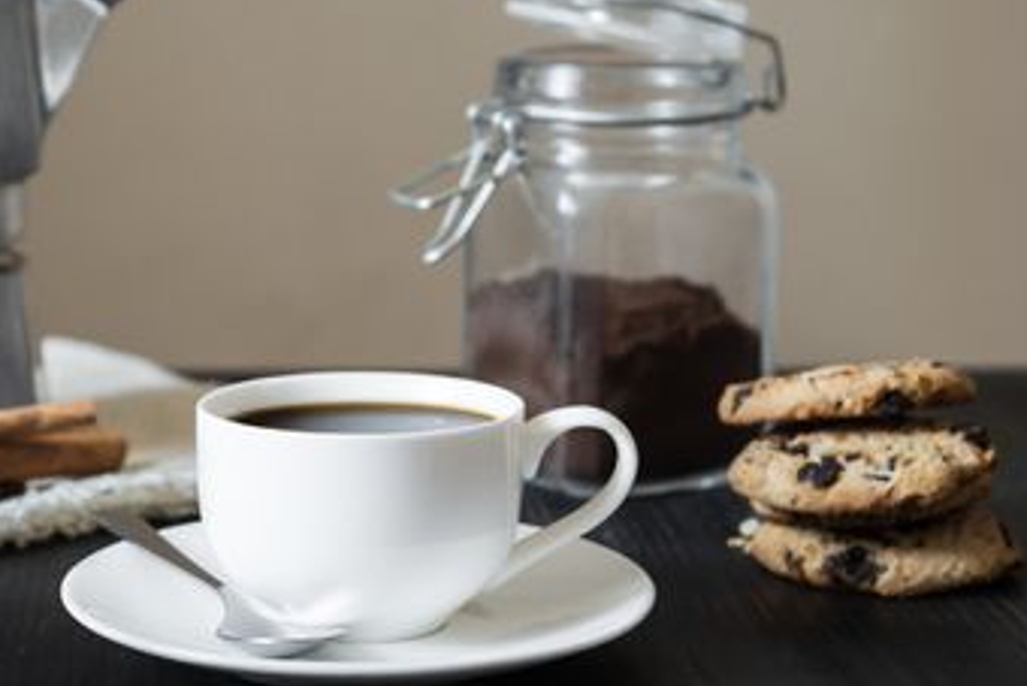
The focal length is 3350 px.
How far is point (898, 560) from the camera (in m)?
0.852
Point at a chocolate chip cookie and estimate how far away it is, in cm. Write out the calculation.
Position in the image: (889, 554)
Opposite edges: (738, 545), (1019, 554)
Apparent span = √((1019 - 738)² + (554 - 545)²) = 281 px
Actual span ≈ 7.2 cm
Depth = focal length · actual span / apparent span = 3350 · 7.2 / 281 = 85.8 cm
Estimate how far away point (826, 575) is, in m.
0.856
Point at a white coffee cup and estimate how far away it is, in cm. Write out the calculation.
Position in the image: (382, 497)
Opposite edges: (200, 506), (629, 488)
Apparent span = √((629 - 200)² + (506 - 488)²) = 429 px
Actual span ≈ 9.9 cm
Depth = focal length · actual span / apparent span = 3350 · 9.9 / 429 = 77.3 cm
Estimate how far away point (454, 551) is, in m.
0.770
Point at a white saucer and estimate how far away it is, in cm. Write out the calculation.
Position in the image: (442, 657)
Opposite edges: (67, 608), (635, 621)
Apparent span = √((635 - 67)² + (621 - 608)²) = 568 px
Actual span ≈ 13.3 cm
Depth = focal length · actual span / apparent span = 3350 · 13.3 / 568 = 78.4 cm
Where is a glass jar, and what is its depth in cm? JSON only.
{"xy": [614, 219], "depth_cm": 98.2}
